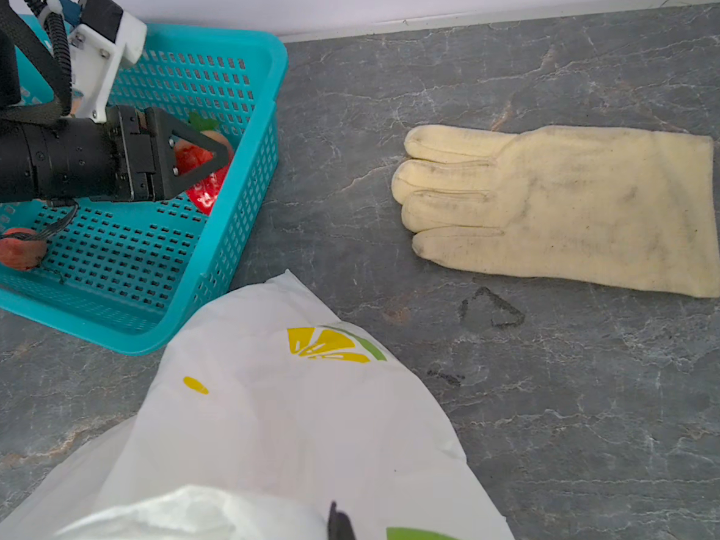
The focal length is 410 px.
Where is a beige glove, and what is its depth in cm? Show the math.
Position in the image: (582, 203)
Edge pixels: (553, 276), (568, 126)
Apparent span = √((568 − 553)² + (276 − 126)²) = 151 px
Physical span ≈ 12.9 cm
Depth = focal length × physical span ÷ apparent span = 410 × 12.9 ÷ 151 = 35.0 cm
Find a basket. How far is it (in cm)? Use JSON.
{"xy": [138, 262], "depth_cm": 41.9}
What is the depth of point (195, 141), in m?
0.352
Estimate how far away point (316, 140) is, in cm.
42.3
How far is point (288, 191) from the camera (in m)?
0.411
